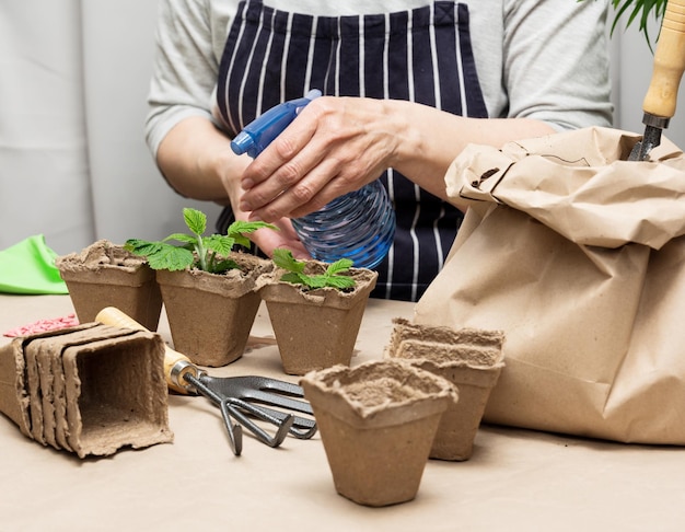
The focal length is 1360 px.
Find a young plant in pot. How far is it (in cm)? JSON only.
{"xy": [207, 287], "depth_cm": 96.4}
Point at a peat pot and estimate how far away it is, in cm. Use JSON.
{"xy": [378, 426], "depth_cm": 76.0}
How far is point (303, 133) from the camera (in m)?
1.047
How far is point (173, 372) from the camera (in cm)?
92.7
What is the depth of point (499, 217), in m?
0.899
